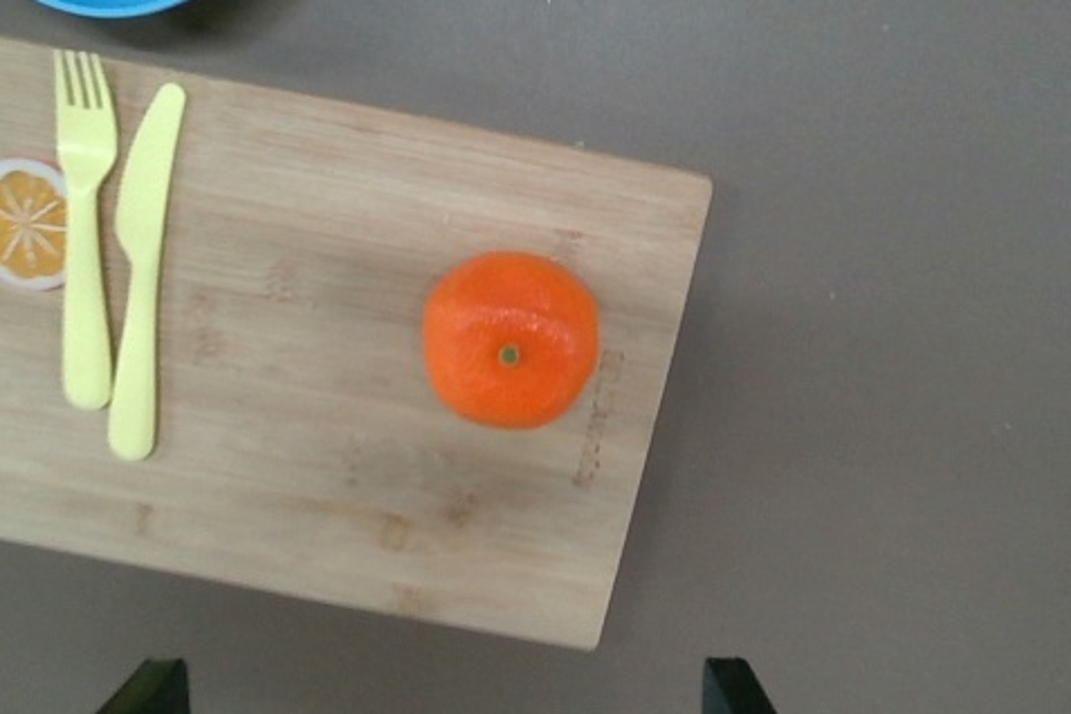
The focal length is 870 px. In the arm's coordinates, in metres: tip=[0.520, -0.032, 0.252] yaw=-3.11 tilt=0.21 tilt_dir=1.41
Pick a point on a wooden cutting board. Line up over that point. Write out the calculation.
Wooden cutting board: pixel (308, 472)
Where the gripper would land: (494, 372)
Gap right in the image ≈ -0.093 m
Gap up in the image ≈ -0.068 m
Image right, in the arm's axes = (cos(yaw), sin(yaw)) = (cos(-3.11), sin(-3.11)) = (-1.000, -0.032)
Image up, in the arm's axes = (-sin(yaw), cos(yaw)) = (0.032, -1.000)
Move = gap right × image right + gap up × image up = -0.093 × (-1.000, -0.032) + (-0.068) × (0.032, -1.000) = (0.091, 0.071) m
Target = tip + move = (0.520, -0.032) + (0.091, 0.071) = (0.611, 0.039) m
Distance to move = √(0.091² + 0.071²) = 0.115 m
Lined up before the move (within 0.02 m)? 0.115 ≥ 0.02, so no
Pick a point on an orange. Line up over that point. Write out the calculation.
Orange: pixel (508, 322)
Where the gripper would land: (494, 372)
Gap right in the image ≈ 0.006 m
Gap up in the image ≈ 0.020 m
Image right, in the arm's axes = (cos(yaw), sin(yaw)) = (cos(-3.11), sin(-3.11)) = (-1.000, -0.032)
Image up, in the arm's axes = (-sin(yaw), cos(yaw)) = (0.032, -1.000)
Move = gap right × image right + gap up × image up = 0.006 × (-1.000, -0.032) + 0.020 × (0.032, -1.000) = (-0.005, -0.020) m
Target = tip + move = (0.520, -0.032) + (-0.005, -0.020) = (0.515, -0.052) m
Distance to move = √((-0.005)² + (-0.020)²) = 0.021 m
Lined up before the move (within 0.02 m)? 0.021 ≥ 0.02, so no
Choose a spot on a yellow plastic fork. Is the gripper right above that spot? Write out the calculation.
Yellow plastic fork: pixel (84, 102)
Where the gripper would land: (494, 372)
Gap right in the image ≈ -0.175 m
Gap up in the image ≈ 0.105 m
Image right, in the arm's axes = (cos(yaw), sin(yaw)) = (cos(-3.11), sin(-3.11)) = (-1.000, -0.032)
Image up, in the arm's axes = (-sin(yaw), cos(yaw)) = (0.032, -1.000)
Move = gap right × image right + gap up × image up = -0.175 × (-1.000, -0.032) + 0.105 × (0.032, -1.000) = (0.178, -0.099) m
Target = tip + move = (0.520, -0.032) + (0.178, -0.099) = (0.698, -0.131) m
Distance to move = √(0.178² + (-0.099)²) = 0.204 m
Lined up (within 0.02 m)? 0.204 ≥ 0.02, so no
